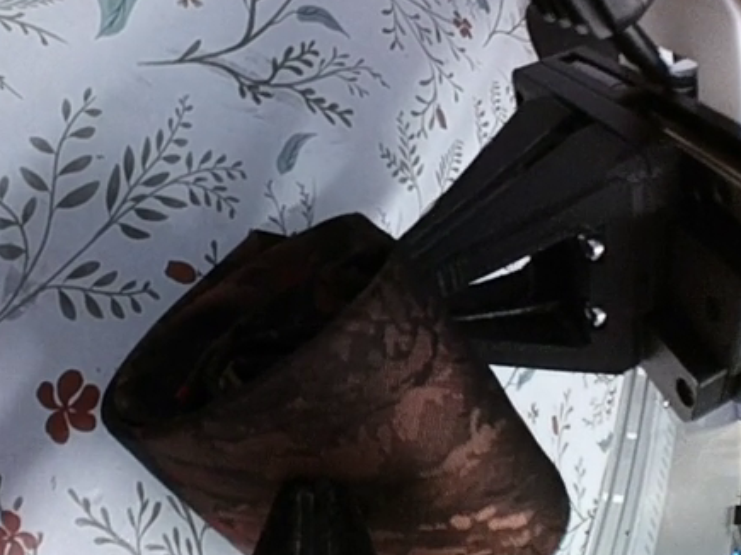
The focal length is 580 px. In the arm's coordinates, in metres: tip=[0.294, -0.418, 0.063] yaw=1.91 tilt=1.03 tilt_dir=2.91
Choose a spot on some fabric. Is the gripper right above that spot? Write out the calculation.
Fabric: pixel (309, 360)
Spot straight below the gripper: (162, 478)
Offset right in the image ≈ -0.012 m (as if seen from straight overhead; perspective puts the point's pixel right of the landing spot)
Offset up in the image ≈ 0.026 m
Image right, in the arm's axes = (cos(yaw), sin(yaw)) = (cos(1.91), sin(1.91)) = (-0.333, 0.943)
Image up, in the arm's axes = (-sin(yaw), cos(yaw)) = (-0.943, -0.333)
Move = offset right × image right + offset up × image up = -0.012 × (-0.333, 0.943) + 0.026 × (-0.943, -0.333) = (-0.021, -0.020) m
Goal = tip + move = (0.294, -0.418) + (-0.021, -0.020) = (0.273, -0.438) m
Length of the move = √((-0.021)² + (-0.020)²) = 0.029 m
Lined up (within 0.02 m)? 0.029 ≥ 0.02, so no
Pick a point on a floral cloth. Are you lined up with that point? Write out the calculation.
Floral cloth: pixel (210, 28)
Spot straight below the gripper: (162, 478)
Offset right in the image ≈ 0.003 m
Offset up in the image ≈ 0.139 m
Image right, in the arm's axes = (cos(yaw), sin(yaw)) = (cos(1.91), sin(1.91)) = (-0.333, 0.943)
Image up, in the arm's axes = (-sin(yaw), cos(yaw)) = (-0.943, -0.333)
Move = offset right × image right + offset up × image up = 0.003 × (-0.333, 0.943) + 0.139 × (-0.943, -0.333) = (-0.132, -0.043) m
Goal = tip + move = (0.294, -0.418) + (-0.132, -0.043) = (0.162, -0.461) m
Length of the move = √((-0.132)² + (-0.043)²) = 0.139 m
Lined up (within 0.02 m)? 0.139 ≥ 0.02, so no
